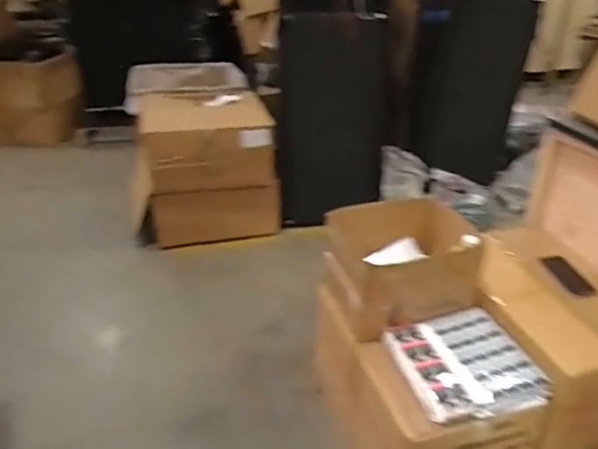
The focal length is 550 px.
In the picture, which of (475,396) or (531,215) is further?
(531,215)

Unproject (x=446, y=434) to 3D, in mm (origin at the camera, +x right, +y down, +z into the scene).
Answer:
(311, 443, 1165)

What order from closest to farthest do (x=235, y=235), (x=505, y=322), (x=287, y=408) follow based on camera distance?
(x=505, y=322) → (x=287, y=408) → (x=235, y=235)

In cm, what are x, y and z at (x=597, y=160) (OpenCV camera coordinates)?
(82.8, -17.8, 153.7)

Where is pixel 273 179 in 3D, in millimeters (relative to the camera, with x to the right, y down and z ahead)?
(-119, -212, 2595)

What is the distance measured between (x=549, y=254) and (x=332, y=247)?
63.0 centimetres

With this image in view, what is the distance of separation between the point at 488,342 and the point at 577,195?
566 millimetres

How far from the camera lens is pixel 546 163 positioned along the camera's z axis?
172.6 centimetres

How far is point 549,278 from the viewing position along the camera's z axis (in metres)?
1.556

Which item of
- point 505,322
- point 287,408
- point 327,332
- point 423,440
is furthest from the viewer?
point 287,408

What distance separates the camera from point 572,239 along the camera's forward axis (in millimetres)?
1623

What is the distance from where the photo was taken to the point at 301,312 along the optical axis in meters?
2.366

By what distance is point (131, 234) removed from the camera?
9.185 ft

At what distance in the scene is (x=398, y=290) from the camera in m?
1.381

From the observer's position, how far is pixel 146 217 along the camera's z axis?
2.726 m

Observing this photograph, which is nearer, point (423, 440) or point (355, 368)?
point (423, 440)

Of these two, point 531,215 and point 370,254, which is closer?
point 370,254

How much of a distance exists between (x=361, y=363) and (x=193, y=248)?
67.27 inches

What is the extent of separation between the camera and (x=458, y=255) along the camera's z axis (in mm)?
1397

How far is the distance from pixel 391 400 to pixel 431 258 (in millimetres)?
364

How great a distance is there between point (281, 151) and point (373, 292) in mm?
1585

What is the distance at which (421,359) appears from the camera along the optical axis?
1.302 meters

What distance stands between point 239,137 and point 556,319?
155.8cm
